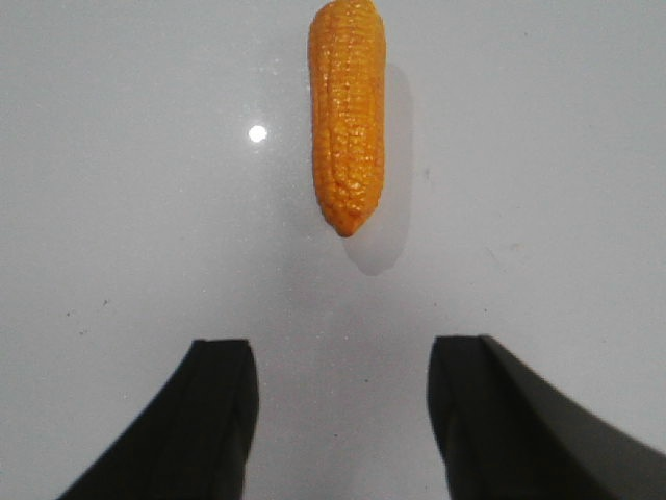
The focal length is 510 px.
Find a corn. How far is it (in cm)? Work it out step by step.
Pixel: (348, 44)
Edges: (312, 118), (383, 118)
Span in the image = 383 - 312 = 71 px
Real span: about 3.7 cm
Distance from the camera = focal length * real span / span in the image = 510 * 3.7 / 71 = 26.6 cm
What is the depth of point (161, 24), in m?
0.350
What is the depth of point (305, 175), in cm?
30.0
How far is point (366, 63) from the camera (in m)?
0.264
